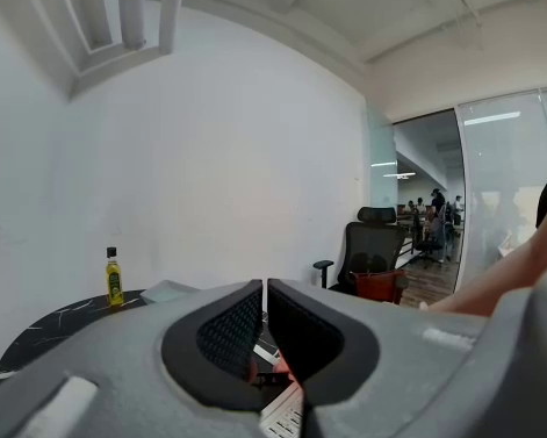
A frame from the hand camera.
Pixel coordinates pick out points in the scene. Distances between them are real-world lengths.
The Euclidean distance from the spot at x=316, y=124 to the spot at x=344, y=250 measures 1.23 meters.
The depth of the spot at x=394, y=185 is 2.26 meters.
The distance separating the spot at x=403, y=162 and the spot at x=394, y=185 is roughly 1.84 meters.
